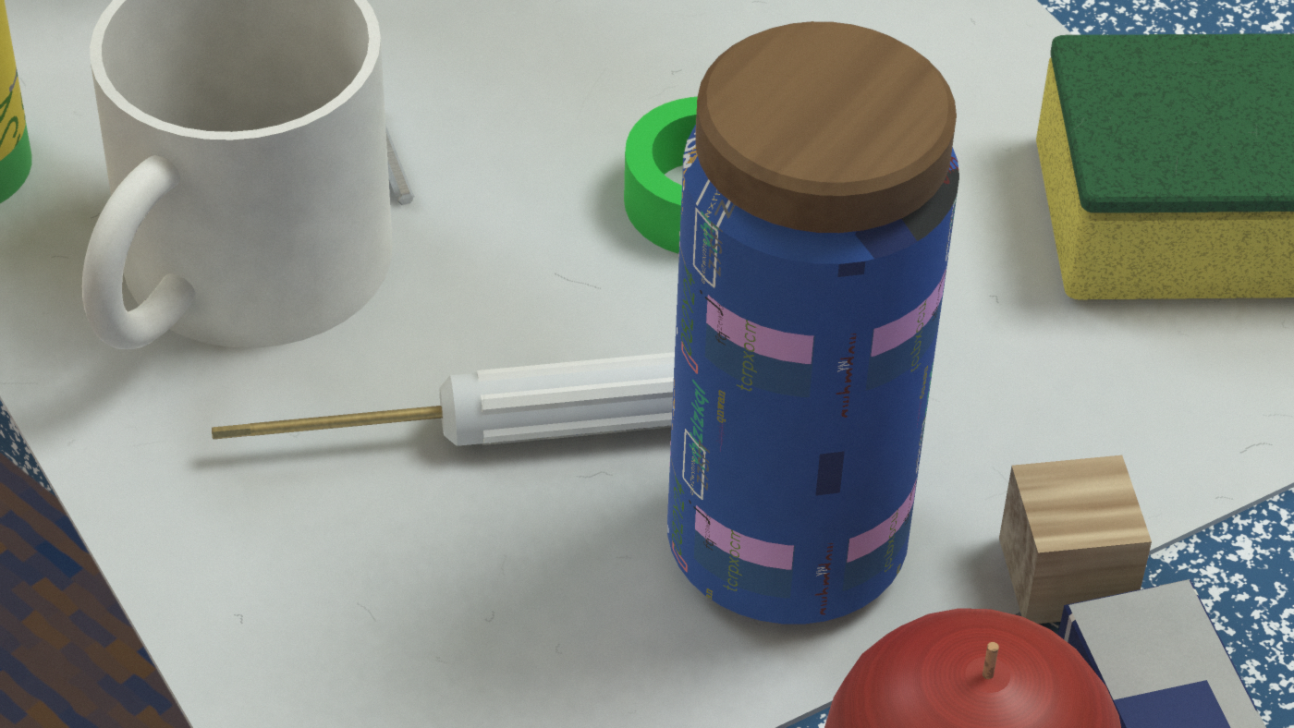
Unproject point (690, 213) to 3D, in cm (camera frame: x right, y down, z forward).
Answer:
(1.0, -3.3, 64.1)

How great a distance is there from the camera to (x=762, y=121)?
62.4 centimetres

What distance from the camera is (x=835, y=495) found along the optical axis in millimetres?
681

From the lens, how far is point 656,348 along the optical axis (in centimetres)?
78.7

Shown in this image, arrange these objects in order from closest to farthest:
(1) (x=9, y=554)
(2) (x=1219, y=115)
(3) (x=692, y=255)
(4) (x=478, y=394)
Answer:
(3) (x=692, y=255), (4) (x=478, y=394), (2) (x=1219, y=115), (1) (x=9, y=554)

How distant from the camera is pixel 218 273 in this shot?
2.503 feet

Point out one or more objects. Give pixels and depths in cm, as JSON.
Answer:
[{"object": "mug", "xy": [238, 198], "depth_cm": 74.3}, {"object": "screwdriver", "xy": [524, 403], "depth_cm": 74.8}]

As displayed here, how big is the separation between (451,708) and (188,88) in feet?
0.677

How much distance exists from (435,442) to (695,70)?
0.167 meters

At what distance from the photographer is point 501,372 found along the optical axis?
0.752m

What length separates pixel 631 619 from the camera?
72.3 centimetres

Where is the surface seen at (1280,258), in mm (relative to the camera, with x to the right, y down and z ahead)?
(174, -29, 792)

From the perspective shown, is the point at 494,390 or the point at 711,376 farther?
the point at 494,390

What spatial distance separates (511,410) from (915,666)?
15.4 centimetres

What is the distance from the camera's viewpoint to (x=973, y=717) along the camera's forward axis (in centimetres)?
63.0

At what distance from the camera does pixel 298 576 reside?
72.9 centimetres

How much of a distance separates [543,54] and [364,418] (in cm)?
16.6

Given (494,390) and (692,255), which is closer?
(692,255)
